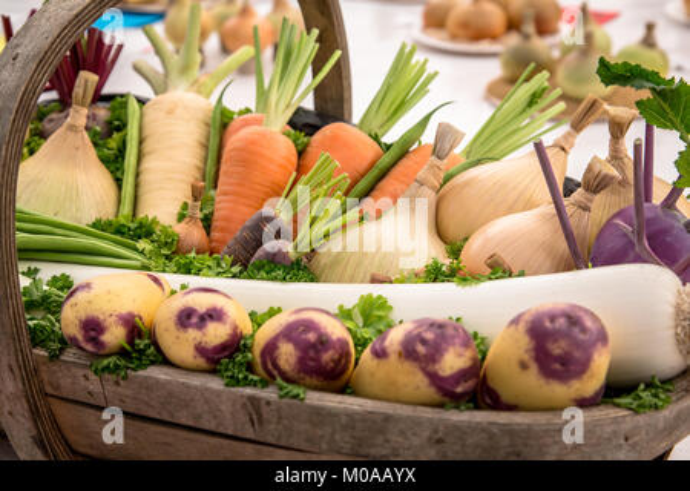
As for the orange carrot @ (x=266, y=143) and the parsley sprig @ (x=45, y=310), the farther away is the orange carrot.
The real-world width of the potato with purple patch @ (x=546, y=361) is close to 3 inches.
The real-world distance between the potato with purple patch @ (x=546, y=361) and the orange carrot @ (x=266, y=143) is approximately 14 inches.
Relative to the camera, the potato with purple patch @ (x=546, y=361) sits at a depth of 26 inches.
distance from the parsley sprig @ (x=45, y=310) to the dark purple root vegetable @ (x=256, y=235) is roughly 6 inches
